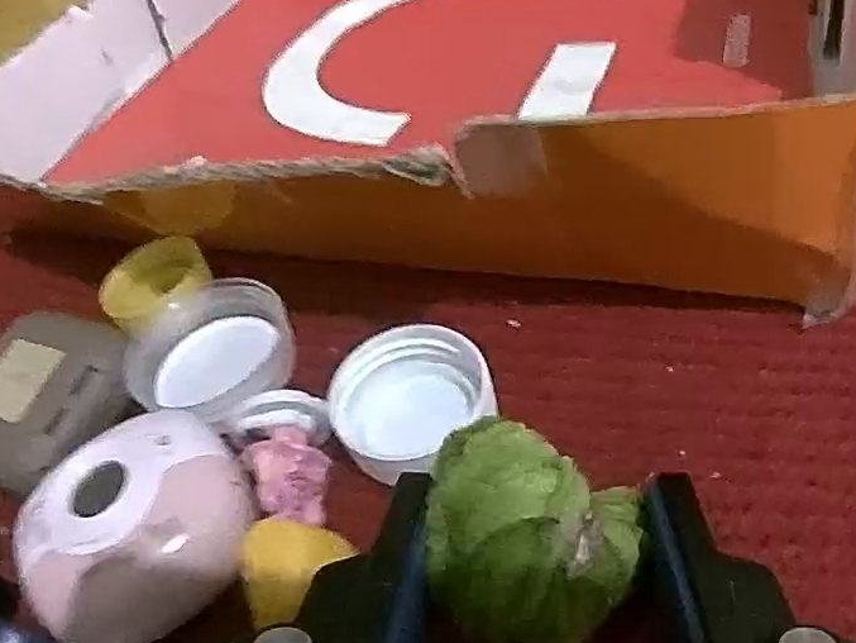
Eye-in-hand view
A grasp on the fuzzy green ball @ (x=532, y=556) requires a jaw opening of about 30 millimetres.
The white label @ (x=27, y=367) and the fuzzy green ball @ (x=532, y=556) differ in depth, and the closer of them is the fuzzy green ball.
